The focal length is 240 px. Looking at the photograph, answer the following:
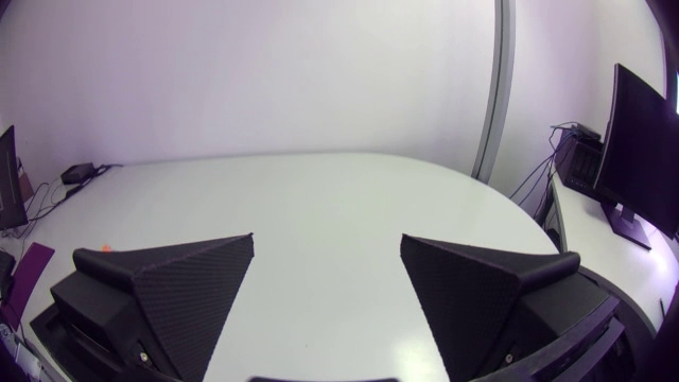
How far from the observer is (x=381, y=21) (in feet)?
2.13

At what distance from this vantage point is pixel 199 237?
468 millimetres

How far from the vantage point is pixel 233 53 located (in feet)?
2.19

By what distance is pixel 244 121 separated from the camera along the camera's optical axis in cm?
78.8

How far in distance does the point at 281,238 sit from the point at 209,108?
0.56 metres

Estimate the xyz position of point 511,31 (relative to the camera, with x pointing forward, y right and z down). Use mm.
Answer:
(426, 498, -405)

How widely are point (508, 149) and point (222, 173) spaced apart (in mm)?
1211

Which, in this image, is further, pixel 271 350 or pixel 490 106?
pixel 490 106

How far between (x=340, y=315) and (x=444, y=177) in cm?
55.0

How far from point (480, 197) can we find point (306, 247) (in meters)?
0.50

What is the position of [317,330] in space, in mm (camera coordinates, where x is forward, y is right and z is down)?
(304, -19, 222)

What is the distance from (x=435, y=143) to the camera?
889 millimetres

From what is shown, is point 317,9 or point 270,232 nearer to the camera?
point 270,232

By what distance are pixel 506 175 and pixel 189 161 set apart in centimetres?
143.7

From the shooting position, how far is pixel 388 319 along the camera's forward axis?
0.32 m

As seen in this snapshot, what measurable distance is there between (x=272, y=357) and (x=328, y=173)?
53.8 centimetres

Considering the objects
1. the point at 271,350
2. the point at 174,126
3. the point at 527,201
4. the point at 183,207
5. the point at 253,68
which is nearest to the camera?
the point at 271,350

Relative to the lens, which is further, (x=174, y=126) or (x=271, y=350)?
(x=174, y=126)

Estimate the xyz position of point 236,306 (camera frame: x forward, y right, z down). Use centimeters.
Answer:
(33.0, -15.3, 20.6)

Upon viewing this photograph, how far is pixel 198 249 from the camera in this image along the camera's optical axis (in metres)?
0.07

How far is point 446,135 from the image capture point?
87.3 cm

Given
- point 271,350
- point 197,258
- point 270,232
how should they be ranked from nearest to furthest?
point 197,258, point 271,350, point 270,232

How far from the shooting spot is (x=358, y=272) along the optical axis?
0.40 meters
